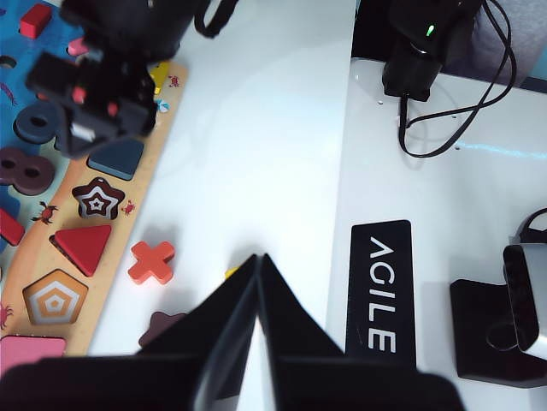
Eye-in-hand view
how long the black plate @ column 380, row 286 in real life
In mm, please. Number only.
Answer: 172
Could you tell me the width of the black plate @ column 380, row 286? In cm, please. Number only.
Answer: 8.4
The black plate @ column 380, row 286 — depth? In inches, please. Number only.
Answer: 19.1
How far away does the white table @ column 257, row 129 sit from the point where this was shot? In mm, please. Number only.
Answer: 501
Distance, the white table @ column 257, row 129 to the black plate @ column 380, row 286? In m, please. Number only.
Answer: 0.252
